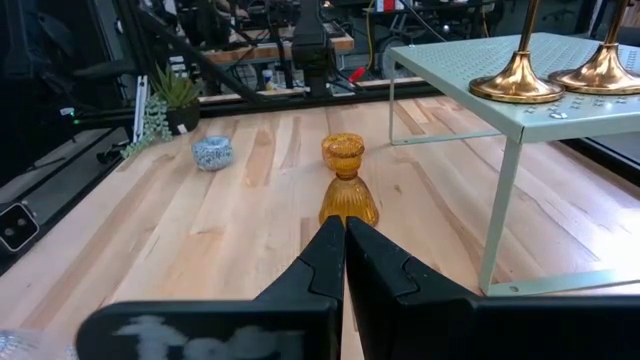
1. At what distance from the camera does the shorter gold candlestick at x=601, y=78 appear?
Approximately 24.1 cm.
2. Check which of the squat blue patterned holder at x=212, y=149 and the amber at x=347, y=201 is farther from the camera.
The squat blue patterned holder.
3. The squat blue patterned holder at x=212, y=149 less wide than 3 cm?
No.
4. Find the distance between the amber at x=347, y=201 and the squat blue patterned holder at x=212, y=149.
Approximately 25.6 cm.
